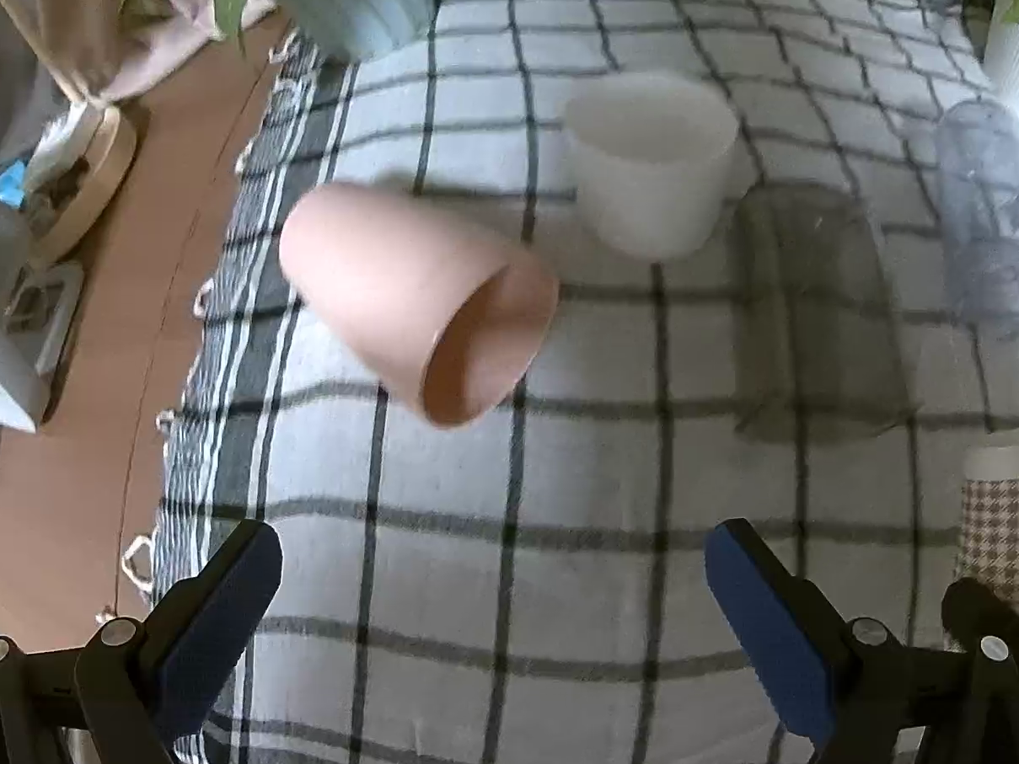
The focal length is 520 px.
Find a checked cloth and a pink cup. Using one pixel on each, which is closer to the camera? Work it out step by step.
Checked cloth: at (496, 661), depth ≈ 18.4 cm
Pink cup: at (445, 308), depth ≈ 15.6 cm
Comparison: 15.6 < 18.4
Closer to the camera: pink cup
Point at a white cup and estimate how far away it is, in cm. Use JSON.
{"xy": [651, 141], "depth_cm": 17.5}
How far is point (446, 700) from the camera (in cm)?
18.1
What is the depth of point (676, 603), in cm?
17.8
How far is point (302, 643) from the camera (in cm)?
19.9
